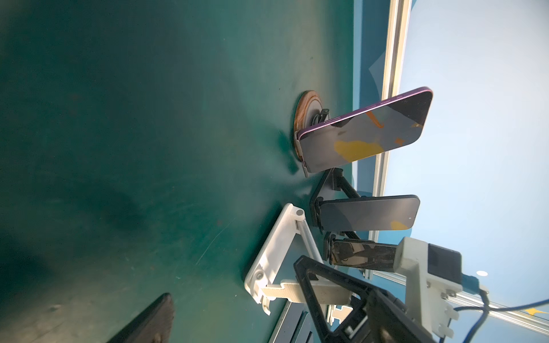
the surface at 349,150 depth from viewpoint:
9.2 inches
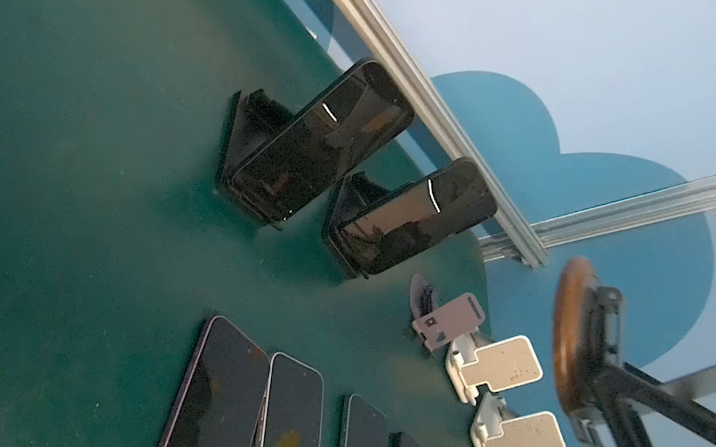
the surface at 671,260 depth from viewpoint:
34.0 inches
